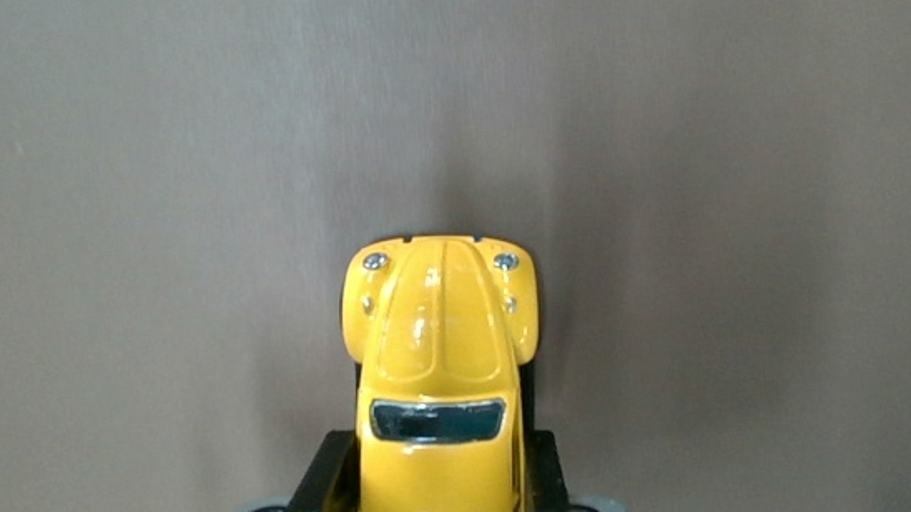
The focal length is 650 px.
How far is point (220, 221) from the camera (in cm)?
16.7
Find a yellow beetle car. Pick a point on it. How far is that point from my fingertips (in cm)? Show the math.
Where the fingertips would meet: at (438, 465), depth ≈ 16.4 cm
Yellow beetle car: at (438, 310), depth ≈ 14.2 cm
Forward = object depth - fingertip depth = 14.2 - 16.4 = -2.2 cm
Right of the fingertips ≈ 0.1 cm
Down from the fingertips ≈ -4.3 cm
Total distance = √(forward² + right² + down²) = √((-2.2)² + 0.1² + (-4.3)²) = 4.8 cm
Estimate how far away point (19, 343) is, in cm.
16.9
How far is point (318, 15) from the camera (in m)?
0.16
